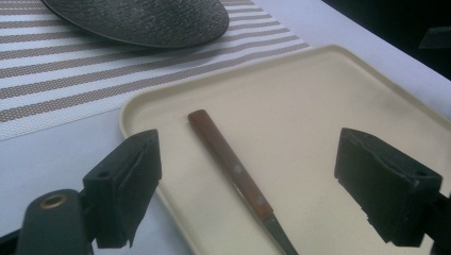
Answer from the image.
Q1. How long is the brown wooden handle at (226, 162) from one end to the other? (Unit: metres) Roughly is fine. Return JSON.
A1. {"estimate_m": 0.10}

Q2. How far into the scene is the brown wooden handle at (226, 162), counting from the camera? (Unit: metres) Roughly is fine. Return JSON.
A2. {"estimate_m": 0.18}

